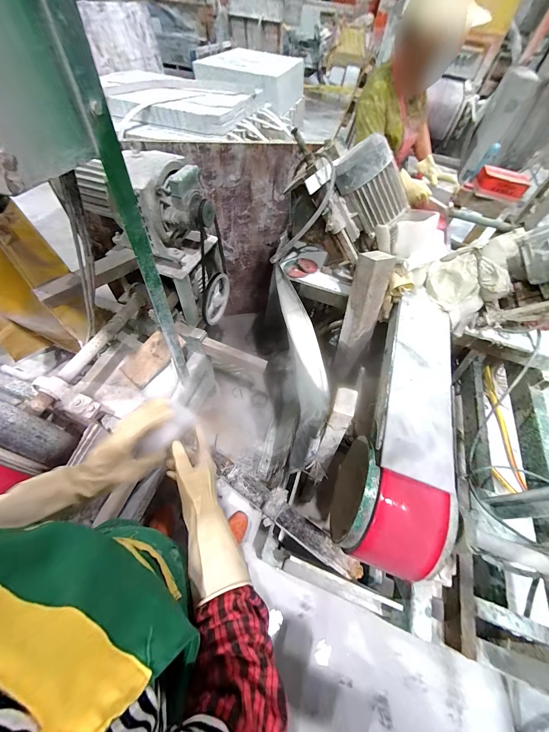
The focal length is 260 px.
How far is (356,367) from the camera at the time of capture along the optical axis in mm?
1020

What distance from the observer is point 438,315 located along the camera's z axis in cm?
82.6

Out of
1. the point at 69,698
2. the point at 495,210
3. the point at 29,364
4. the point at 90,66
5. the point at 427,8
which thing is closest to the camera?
the point at 69,698

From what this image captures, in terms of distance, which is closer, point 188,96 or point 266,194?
point 266,194

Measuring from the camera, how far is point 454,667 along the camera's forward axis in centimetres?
95.1

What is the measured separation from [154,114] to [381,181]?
4.075 ft

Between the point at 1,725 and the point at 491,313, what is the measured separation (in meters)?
1.148

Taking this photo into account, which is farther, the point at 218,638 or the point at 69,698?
the point at 218,638

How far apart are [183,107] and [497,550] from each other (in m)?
2.156

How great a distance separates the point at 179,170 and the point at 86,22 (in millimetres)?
1653

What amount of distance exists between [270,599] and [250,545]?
0.189 metres

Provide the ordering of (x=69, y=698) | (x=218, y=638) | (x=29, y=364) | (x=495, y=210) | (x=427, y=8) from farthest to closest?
(x=495, y=210) → (x=29, y=364) → (x=427, y=8) → (x=218, y=638) → (x=69, y=698)

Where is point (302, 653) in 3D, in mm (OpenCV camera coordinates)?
(101, 1035, 969)

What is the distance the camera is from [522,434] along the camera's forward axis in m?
1.026

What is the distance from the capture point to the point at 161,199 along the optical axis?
71.8 centimetres

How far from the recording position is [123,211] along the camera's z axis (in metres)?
0.486

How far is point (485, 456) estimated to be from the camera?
3.921 feet

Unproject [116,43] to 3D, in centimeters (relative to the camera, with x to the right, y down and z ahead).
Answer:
(-94.1, -191.9, 153.5)

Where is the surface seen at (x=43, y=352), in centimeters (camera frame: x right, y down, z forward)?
(-127.5, -8.0, 143.5)

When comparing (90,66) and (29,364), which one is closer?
(90,66)

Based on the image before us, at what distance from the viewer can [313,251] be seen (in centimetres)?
109.1

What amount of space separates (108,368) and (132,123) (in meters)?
1.270

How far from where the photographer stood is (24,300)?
2.637 feet
